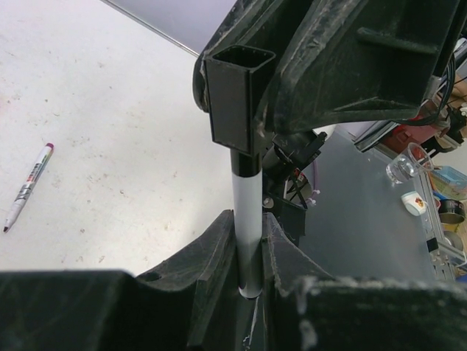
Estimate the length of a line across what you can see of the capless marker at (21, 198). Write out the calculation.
Physical size: about 13.1 cm
Opposite edges: (4, 232), (51, 143)
Apparent size = sqrt((51 - 4)^2 + (232 - 143)^2) = 101 px
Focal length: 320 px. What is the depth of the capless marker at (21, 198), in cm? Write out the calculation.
Distance from the camera = focal length * physical size / apparent size = 320 * 13.1 / 101 = 41.5 cm
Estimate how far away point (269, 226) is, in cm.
11.8
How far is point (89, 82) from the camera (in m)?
0.535
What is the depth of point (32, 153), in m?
0.424
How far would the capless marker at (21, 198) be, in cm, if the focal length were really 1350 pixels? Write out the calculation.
Distance from the camera = focal length * physical size / apparent size = 1350 * 13.1 / 101 = 175.1 cm
